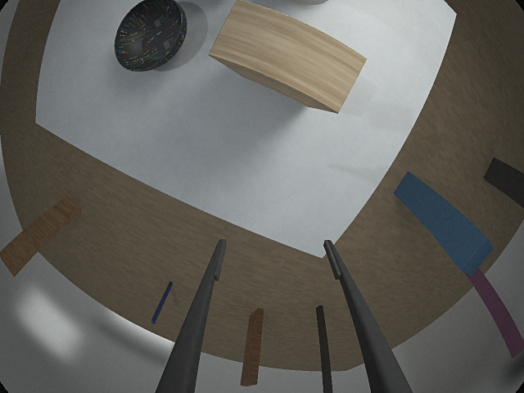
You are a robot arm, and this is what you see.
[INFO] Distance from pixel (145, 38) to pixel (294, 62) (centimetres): 30.4
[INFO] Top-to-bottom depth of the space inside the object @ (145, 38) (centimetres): 4.7
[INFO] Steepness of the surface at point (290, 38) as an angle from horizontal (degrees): 0
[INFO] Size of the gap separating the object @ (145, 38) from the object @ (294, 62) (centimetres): 10.1
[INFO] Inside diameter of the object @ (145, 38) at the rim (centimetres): 12.5
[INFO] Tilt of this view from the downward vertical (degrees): 28
